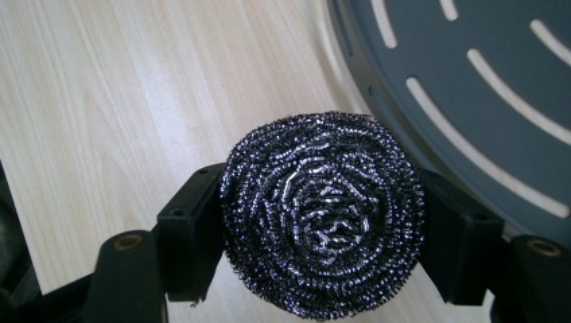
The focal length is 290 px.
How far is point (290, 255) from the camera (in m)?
0.065
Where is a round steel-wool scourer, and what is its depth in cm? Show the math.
Location: (322, 195)
Endpoints: (226, 224), (422, 208)
Apparent size = sqrt((422 - 226)**2 + (224 - 208)**2) = 197 px
True size ~ 4.6 cm
Depth = focal length * true size / apparent size = 290 * 4.6 / 197 = 6.8 cm
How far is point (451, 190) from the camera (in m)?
0.076
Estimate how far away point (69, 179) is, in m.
0.189
